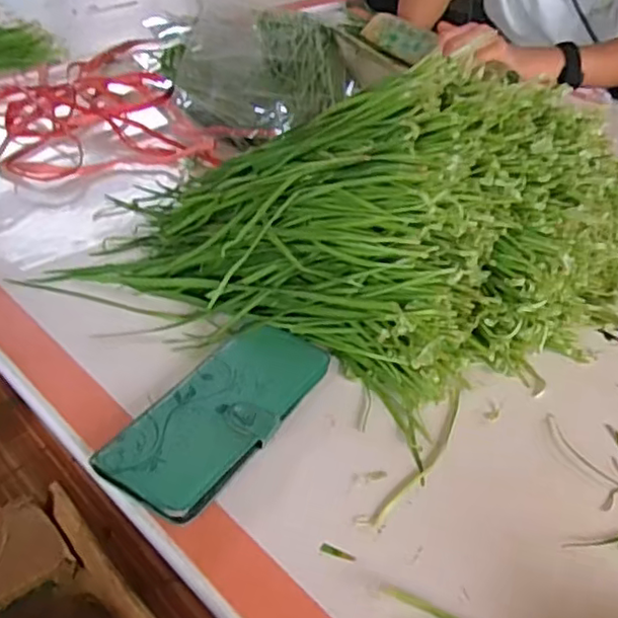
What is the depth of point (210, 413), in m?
0.43
